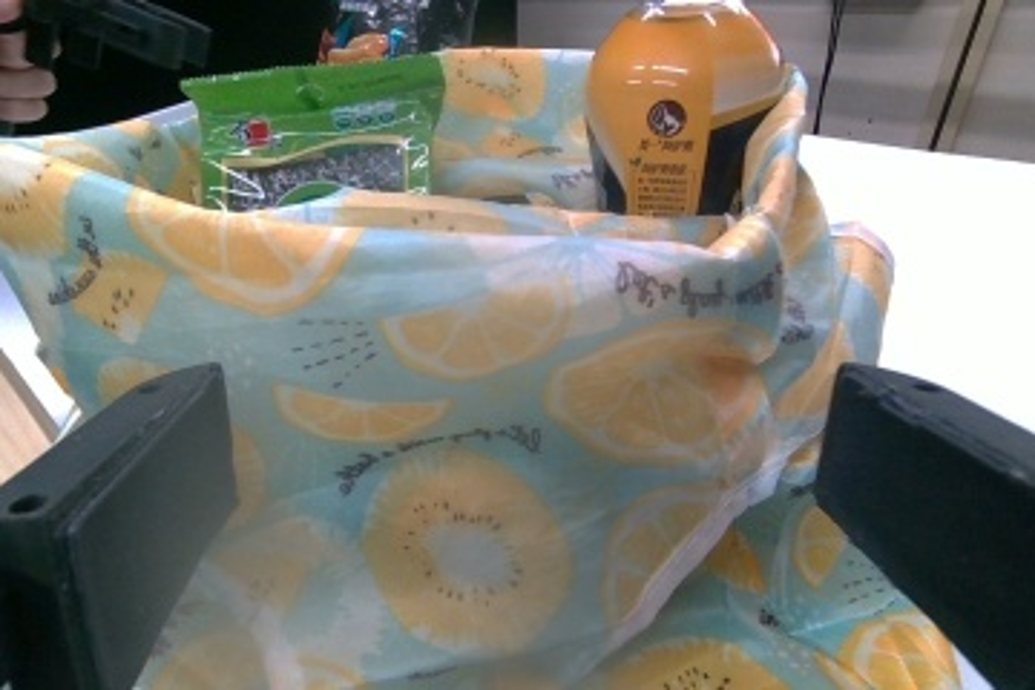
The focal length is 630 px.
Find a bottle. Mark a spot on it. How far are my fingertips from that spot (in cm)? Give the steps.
Where the fingertips would meet: pixel (516, 380), depth ~ 11.2 cm
Bottle: pixel (685, 76), depth ~ 17.9 cm
Forward = object depth - fingertip depth = 17.9 - 11.2 = 6.7 cm
Right of the fingertips ~ 5.4 cm
Down from the fingertips ~ -8.4 cm
Total distance = sqrt(forward**2 + right**2 + down**2) = sqrt(6.7**2 + 5.4**2 + (-8.4)**2) = 12.0 cm
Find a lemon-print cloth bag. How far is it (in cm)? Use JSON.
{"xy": [530, 375], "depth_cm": 11.7}
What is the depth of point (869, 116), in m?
1.333
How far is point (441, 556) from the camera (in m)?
0.129
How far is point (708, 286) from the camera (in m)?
0.111
